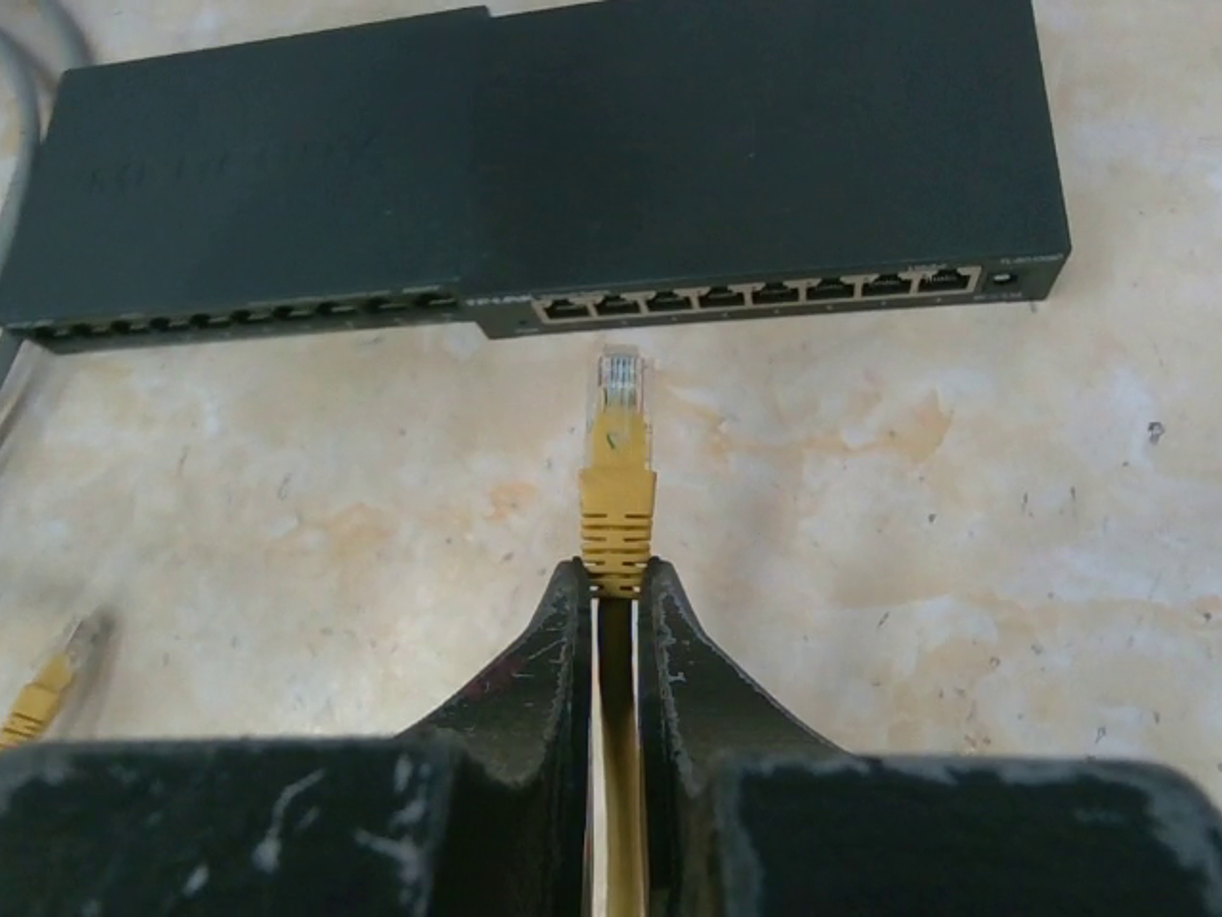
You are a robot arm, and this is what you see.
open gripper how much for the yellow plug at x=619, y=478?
Approximately 1.2 cm.
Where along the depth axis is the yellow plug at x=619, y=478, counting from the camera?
Approximately 14.1 cm.
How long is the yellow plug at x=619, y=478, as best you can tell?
Approximately 4.3 cm.
